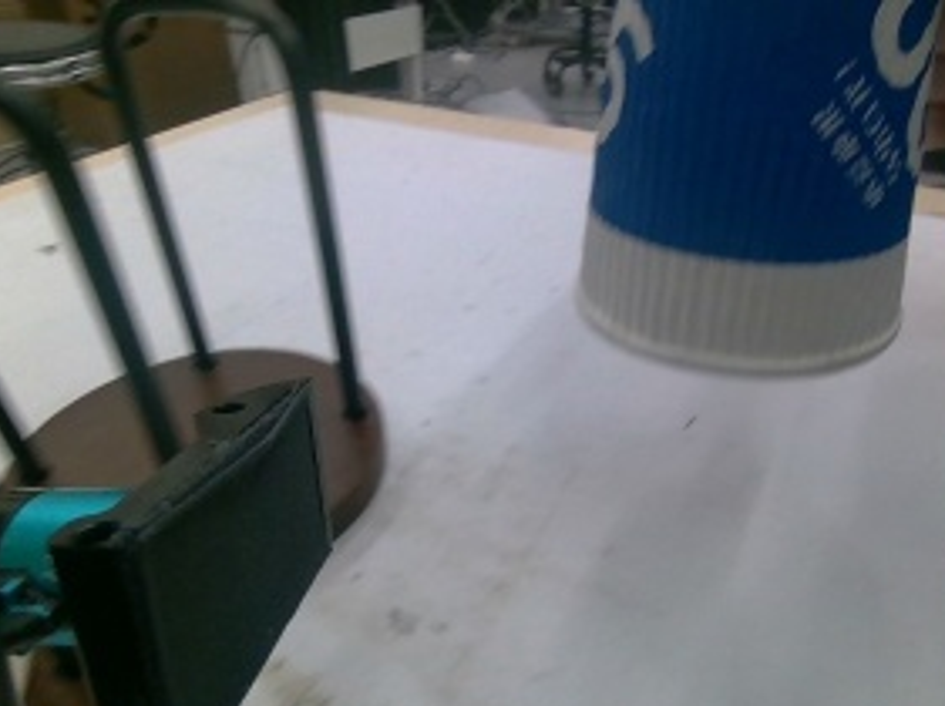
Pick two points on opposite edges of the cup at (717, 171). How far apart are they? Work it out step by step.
Physical size ≈ 6.4 cm
Edges: (597, 156), (914, 197)
Size in the image = √((914 − 597)² + (197 − 156)²) = 320 px
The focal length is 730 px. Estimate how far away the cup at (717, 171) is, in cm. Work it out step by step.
Depth = focal length × physical size / size in the image = 730 × 6.4 / 320 = 14.6 cm
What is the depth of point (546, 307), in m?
0.328
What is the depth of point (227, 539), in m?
0.068
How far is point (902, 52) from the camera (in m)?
0.126
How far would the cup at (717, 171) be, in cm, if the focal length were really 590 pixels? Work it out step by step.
Depth = focal length × physical size / size in the image = 590 × 6.4 / 320 = 11.8 cm
